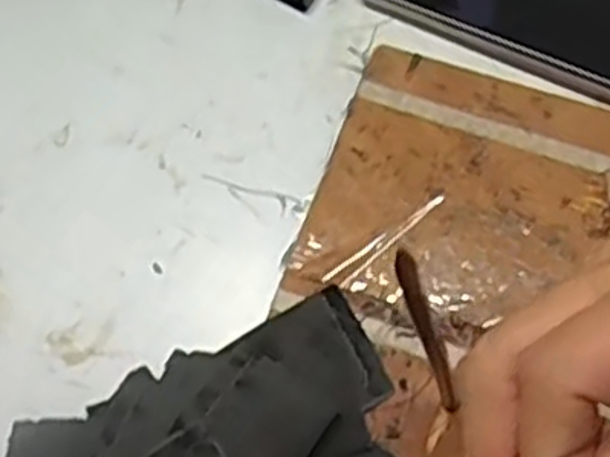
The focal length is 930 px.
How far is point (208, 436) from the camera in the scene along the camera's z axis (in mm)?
386

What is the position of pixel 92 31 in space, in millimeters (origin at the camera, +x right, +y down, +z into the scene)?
(-105, -100, 488)

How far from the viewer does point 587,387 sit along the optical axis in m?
0.182

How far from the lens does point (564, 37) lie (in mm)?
434

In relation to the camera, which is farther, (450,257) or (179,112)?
(179,112)

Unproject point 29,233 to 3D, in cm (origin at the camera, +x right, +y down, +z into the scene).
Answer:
(-12.5, 0.1, 46.0)

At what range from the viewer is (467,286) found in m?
0.408

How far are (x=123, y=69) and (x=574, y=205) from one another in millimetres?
233

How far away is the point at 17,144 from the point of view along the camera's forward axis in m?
0.477

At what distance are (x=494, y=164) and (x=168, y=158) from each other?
6.16 inches

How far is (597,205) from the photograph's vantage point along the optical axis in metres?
0.410

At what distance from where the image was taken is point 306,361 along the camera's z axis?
0.400 m

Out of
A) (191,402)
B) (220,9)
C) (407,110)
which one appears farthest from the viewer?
(220,9)

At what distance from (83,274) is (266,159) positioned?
98mm

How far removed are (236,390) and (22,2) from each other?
0.239 m

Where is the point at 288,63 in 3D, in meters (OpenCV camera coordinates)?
(-0.007, -0.082, 0.467)

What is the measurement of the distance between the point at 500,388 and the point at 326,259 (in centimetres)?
22.4

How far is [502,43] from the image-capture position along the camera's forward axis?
444mm

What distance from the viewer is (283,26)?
0.475 meters

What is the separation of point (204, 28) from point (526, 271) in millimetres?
205

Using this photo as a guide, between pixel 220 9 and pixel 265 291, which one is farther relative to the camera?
pixel 220 9

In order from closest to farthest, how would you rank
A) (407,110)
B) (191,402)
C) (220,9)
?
(191,402)
(407,110)
(220,9)

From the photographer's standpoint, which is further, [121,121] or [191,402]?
[121,121]
